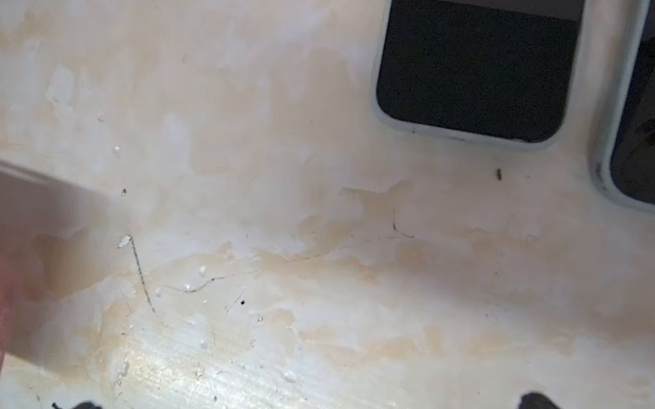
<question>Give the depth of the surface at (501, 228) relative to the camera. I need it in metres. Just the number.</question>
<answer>0.169</answer>
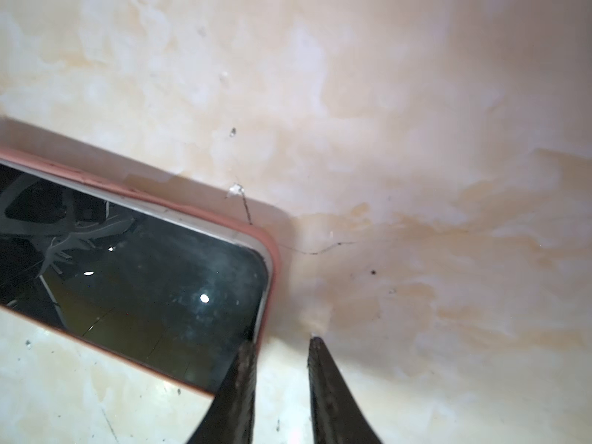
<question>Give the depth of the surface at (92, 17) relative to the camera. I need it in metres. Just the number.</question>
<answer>0.088</answer>
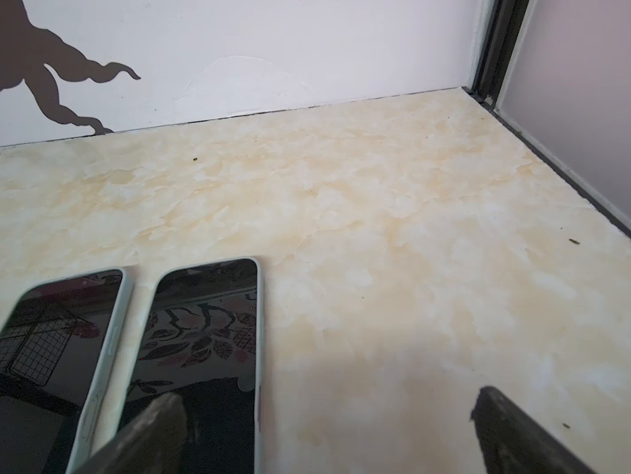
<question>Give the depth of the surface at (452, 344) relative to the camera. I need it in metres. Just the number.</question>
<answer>0.176</answer>
